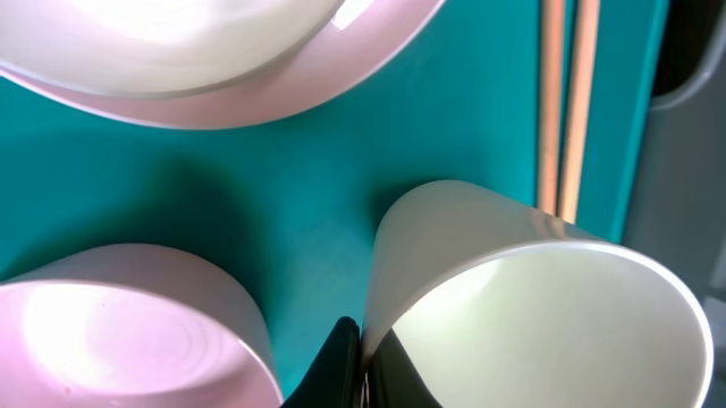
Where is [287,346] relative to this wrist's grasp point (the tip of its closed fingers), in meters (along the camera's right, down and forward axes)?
(-0.036, 0.034, 0.082)

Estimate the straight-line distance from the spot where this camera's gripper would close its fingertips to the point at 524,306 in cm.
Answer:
5.8

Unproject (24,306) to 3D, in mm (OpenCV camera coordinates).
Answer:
(-133, 40, 143)

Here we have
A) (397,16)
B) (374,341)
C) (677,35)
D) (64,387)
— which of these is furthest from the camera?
(64,387)

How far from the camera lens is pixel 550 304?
0.110 meters

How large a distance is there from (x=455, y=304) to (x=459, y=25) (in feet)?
0.346

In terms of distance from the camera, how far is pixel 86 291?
0.145 metres

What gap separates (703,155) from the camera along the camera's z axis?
0.131 m

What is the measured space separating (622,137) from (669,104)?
19mm

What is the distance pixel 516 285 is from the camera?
12.5 centimetres

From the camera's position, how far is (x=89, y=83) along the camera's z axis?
107 millimetres

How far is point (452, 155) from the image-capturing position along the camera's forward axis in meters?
0.153

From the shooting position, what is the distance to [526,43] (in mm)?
141

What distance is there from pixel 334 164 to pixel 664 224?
13.6cm

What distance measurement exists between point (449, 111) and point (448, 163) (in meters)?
0.021

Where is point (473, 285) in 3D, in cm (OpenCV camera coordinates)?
(4.3, 3.2, 14.5)

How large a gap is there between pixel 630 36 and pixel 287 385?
21.4 centimetres

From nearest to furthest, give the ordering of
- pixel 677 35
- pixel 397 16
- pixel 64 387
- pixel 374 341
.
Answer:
pixel 374 341 → pixel 397 16 → pixel 677 35 → pixel 64 387

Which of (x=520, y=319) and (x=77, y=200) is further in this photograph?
(x=77, y=200)

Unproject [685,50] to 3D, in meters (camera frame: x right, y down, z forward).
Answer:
(0.116, -0.056, 0.132)

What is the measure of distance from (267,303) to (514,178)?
123 mm

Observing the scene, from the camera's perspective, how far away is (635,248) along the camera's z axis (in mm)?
162

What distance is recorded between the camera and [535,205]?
16.8 cm

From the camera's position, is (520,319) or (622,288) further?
(520,319)

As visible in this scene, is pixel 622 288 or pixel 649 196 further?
pixel 649 196

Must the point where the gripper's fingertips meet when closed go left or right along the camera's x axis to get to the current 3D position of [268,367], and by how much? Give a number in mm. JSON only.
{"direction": "left", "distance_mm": 31}

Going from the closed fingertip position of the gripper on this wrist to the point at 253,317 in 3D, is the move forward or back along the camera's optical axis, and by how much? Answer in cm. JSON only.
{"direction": "forward", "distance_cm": 5.1}
